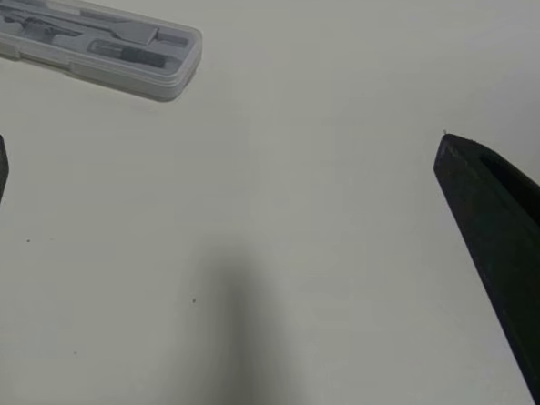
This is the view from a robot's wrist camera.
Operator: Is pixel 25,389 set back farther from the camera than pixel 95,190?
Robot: no
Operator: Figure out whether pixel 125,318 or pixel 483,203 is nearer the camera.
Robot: Looks like pixel 483,203.
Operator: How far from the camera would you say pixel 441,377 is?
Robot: Its depth is about 19 centimeters.
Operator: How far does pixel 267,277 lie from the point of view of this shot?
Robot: The depth is 20 centimeters.
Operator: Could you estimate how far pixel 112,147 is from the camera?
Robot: Looks like 23 centimeters.
